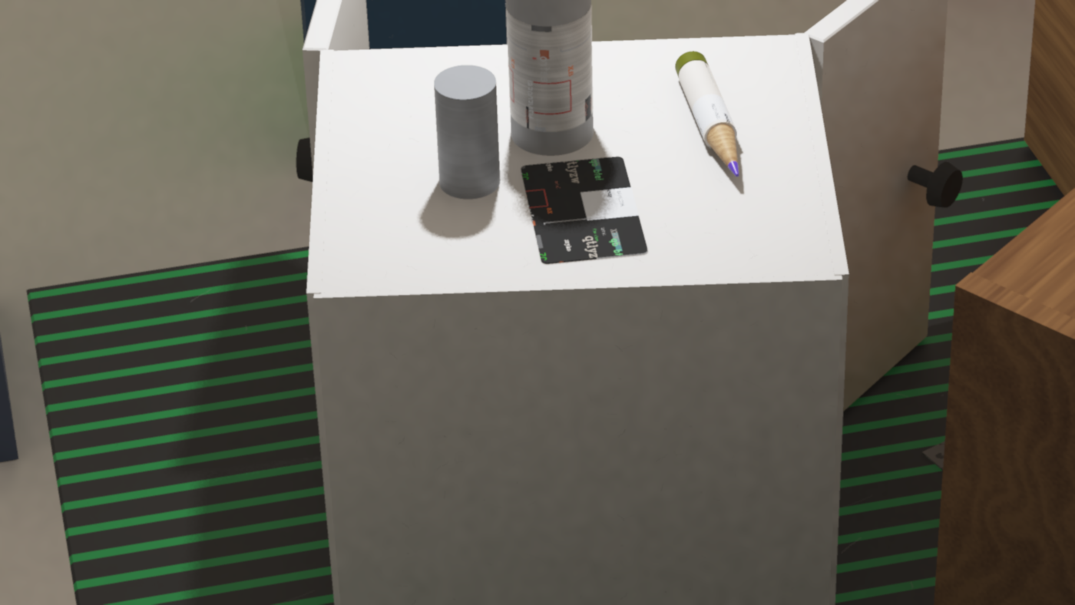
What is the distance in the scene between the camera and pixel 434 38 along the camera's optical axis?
11.672 ft

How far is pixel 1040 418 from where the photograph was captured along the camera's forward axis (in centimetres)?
159.7

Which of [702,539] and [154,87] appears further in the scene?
[154,87]

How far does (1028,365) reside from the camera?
62.37 inches

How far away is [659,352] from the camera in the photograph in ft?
5.210

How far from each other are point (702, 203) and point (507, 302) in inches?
4.81

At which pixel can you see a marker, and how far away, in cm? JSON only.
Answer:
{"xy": [708, 107], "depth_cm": 165.6}

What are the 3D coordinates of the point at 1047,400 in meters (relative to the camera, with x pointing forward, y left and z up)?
(1.587, -0.255, -0.049)

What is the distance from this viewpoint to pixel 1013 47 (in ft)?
12.493

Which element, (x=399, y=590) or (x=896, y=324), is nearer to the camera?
(x=399, y=590)

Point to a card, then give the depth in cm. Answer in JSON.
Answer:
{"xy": [583, 210], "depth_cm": 161.3}

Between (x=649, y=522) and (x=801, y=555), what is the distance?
0.277ft

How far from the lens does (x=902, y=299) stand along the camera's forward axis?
1938 millimetres

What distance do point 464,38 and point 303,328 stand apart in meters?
1.586

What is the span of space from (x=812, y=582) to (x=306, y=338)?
451 mm

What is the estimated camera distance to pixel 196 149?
3.682 metres

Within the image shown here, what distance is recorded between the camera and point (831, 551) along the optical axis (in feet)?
5.501

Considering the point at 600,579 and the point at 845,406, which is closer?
the point at 600,579

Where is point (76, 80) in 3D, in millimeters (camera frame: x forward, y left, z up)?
(3805, 553, 267)
